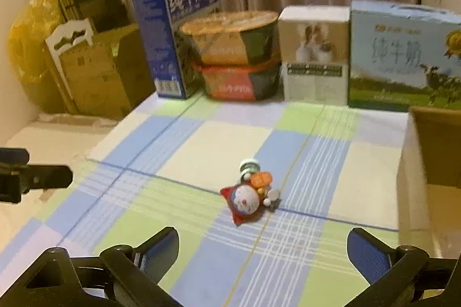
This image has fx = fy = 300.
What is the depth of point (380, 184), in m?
0.41
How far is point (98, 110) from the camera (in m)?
1.25
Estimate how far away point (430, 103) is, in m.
0.51
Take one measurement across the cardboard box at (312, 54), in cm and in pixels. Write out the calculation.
Physical span ≈ 12.7 cm
Edges: (280, 54), (349, 55)
Apparent span = √((349 - 280)² + (55 - 54)²) = 69 px
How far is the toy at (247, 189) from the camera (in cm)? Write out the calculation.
Physical span ≈ 6.6 cm
Edges: (226, 200), (272, 178)
Apparent span = √((272 - 226)² + (200 - 178)²) = 51 px
Distance = focal length · physical span / apparent span = 300 · 6.6 / 51 = 38.8 cm
